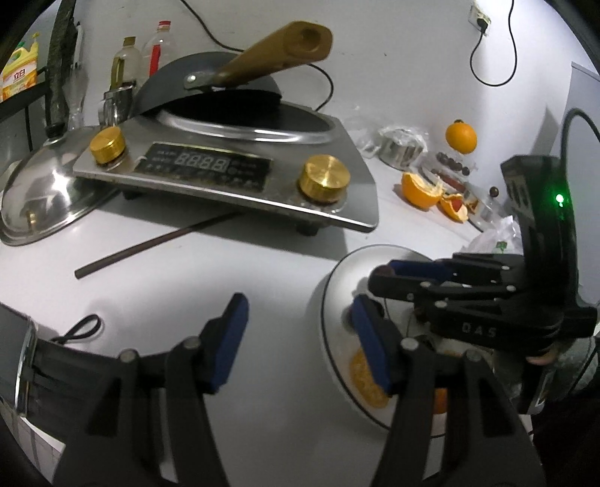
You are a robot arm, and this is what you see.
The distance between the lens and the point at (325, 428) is 0.113 metres.
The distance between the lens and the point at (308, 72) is 0.467 metres.
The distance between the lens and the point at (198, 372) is 0.064 metres.
